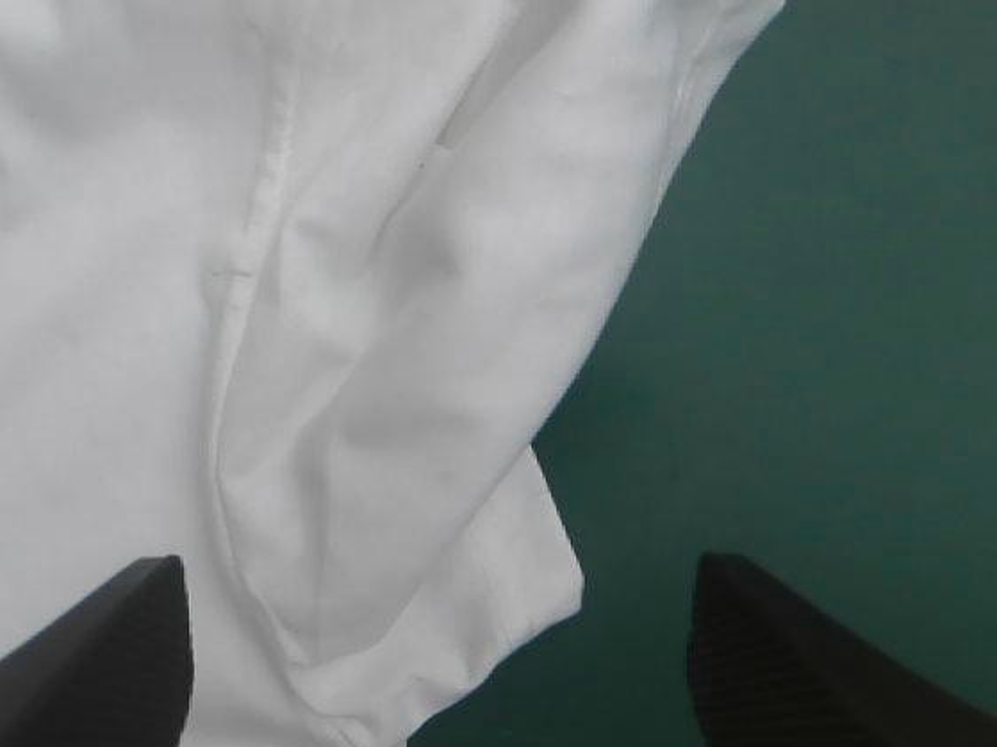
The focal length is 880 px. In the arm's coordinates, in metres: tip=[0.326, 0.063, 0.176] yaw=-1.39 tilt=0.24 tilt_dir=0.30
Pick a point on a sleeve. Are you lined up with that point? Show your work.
Sleeve: at (500, 266)
Spot straight below the gripper: (439, 489)
Offset right in the image: about 0.012 m
Offset up in the image: about 0.050 m
Image right, in the arm's axes = (cos(yaw), sin(yaw)) = (cos(-1.39), sin(-1.39)) = (0.180, -0.984)
Image up, in the arm's axes = (-sin(yaw), cos(yaw)) = (0.984, 0.180)
Move = offset right * image right + offset up * image up = 0.012 * (0.180, -0.984) + 0.050 * (0.984, 0.180) = (0.051, -0.003) m
Goal = tip + move = (0.326, 0.063) + (0.051, -0.003) = (0.377, 0.060) m
Length of the move = sqrt(0.051^2 + (-0.003)^2) = 0.051 m
Lined up (within 0.02 m)? 0.051 >= 0.02, so no
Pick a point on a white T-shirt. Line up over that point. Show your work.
White T-shirt: at (238, 286)
Spot straight below the gripper: (439, 489)
Offset right in the image: about -0.050 m
Offset up in the image: about 0.044 m
Image right, in the arm's axes = (cos(yaw), sin(yaw)) = (cos(-1.39), sin(-1.39)) = (0.180, -0.984)
Image up, in the arm's axes = (-sin(yaw), cos(yaw)) = (0.984, 0.180)
Move = offset right * image right + offset up * image up = -0.050 * (0.180, -0.984) + 0.044 * (0.984, 0.180) = (0.034, 0.057) m
Goal = tip + move = (0.326, 0.063) + (0.034, 0.057) = (0.360, 0.120) m
Length of the move = sqrt(0.034^2 + 0.057^2) = 0.066 m
Lined up before moving (within 0.02 m)? 0.066 >= 0.02, so no
